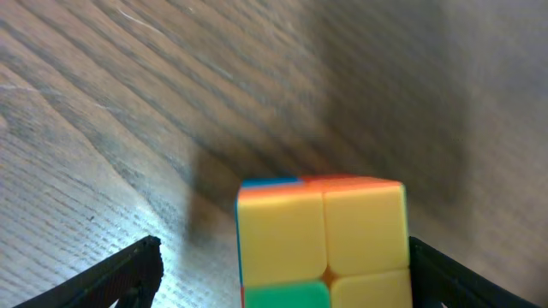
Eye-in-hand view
### how much sideways and how much vertical for the gripper to target the multicoloured cube
In cm, please.
Right 1.4 cm and up 2.0 cm

